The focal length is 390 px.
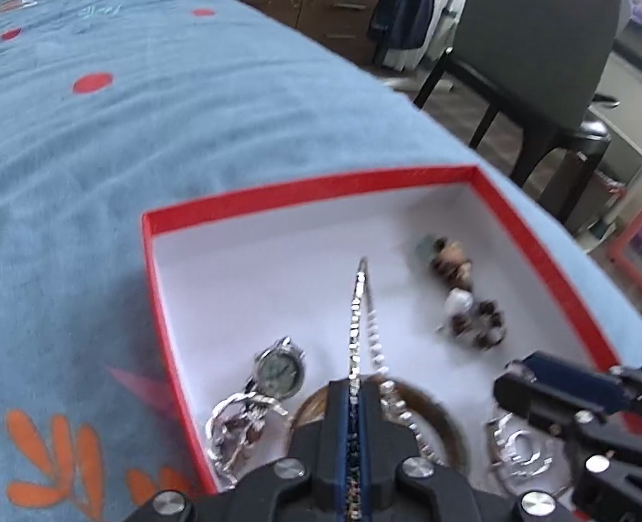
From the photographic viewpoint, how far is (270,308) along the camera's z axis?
18.6 centimetres

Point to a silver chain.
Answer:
(355, 339)

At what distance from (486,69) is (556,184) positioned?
21.88 inches

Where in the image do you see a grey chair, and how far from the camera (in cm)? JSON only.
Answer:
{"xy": [541, 23], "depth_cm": 62.6}

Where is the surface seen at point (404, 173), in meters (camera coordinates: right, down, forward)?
(0.047, -0.051, 0.216)

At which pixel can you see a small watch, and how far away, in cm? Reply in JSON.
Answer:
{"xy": [282, 366], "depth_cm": 16.0}

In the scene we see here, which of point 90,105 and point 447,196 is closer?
point 447,196

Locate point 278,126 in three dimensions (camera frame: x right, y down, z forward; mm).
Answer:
(-34, -103, 284)

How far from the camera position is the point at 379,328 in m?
0.190

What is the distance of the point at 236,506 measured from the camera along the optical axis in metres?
0.065

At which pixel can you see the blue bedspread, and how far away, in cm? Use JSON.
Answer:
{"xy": [42, 180], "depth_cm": 21.2}

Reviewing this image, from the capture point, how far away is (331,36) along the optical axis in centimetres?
152.5

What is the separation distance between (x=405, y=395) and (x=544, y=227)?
0.217m

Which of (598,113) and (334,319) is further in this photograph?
(598,113)

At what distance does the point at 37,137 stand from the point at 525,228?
1.184 feet

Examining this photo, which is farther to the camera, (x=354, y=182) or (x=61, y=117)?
(x=61, y=117)

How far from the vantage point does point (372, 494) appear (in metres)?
0.070

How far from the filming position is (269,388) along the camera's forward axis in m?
0.154

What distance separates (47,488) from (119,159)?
206 millimetres

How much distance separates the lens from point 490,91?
79.7 cm

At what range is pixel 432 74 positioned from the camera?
953 millimetres
